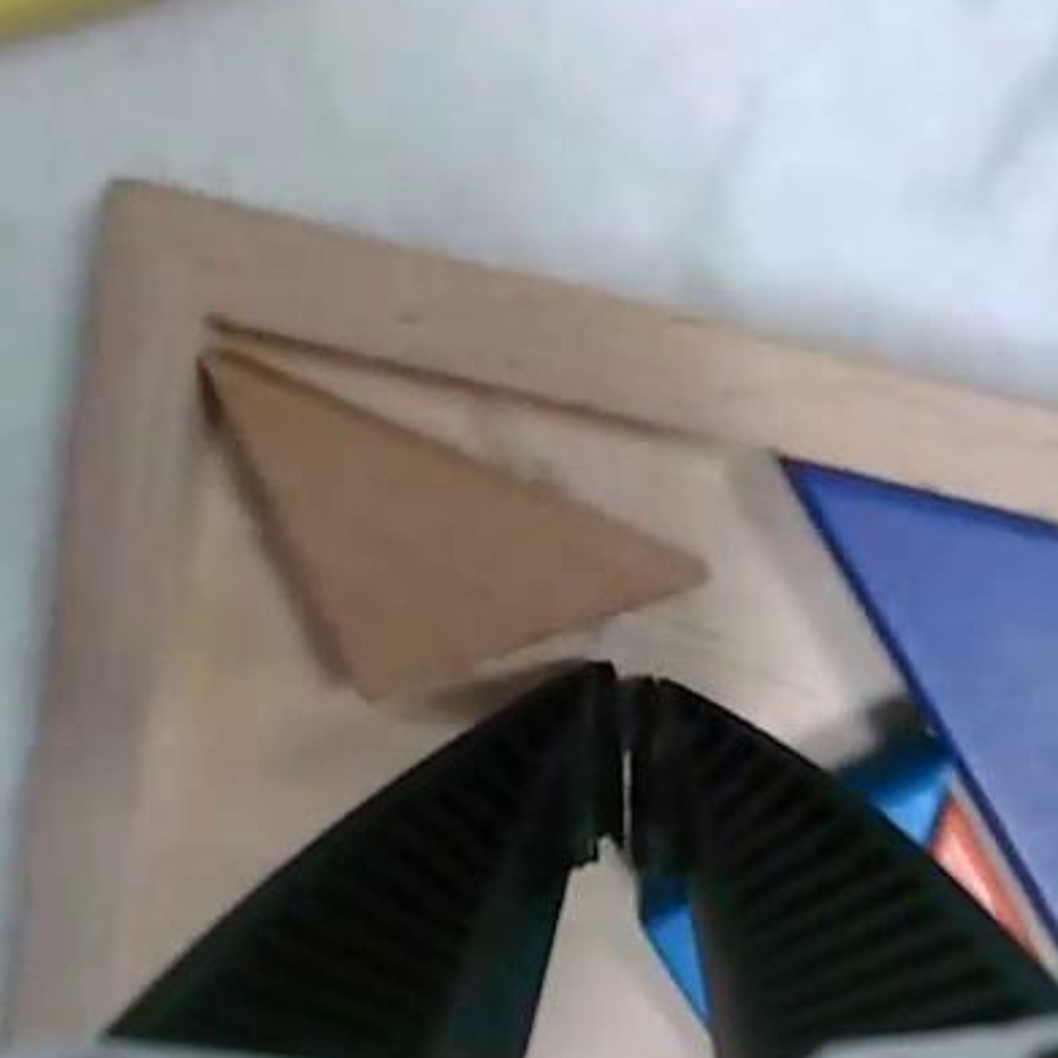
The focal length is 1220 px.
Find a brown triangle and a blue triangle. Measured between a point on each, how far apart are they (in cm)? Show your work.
Brown triangle: at (429, 530), depth ≈ 11.1 cm
Blue triangle: at (1053, 665), depth ≈ 11.4 cm
Difference across the image ≈ 5.9 cm
Depth difference = 11.4 − 11.1 = 0.3 cm
Distance = √(difference across the image² + depth difference²) = √(5.9² + 0.3²) = 5.9 cm
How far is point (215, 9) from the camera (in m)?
0.106
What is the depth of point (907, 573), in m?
0.112
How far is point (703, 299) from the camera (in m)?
0.112
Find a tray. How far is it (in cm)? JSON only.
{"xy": [150, 476], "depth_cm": 10.9}
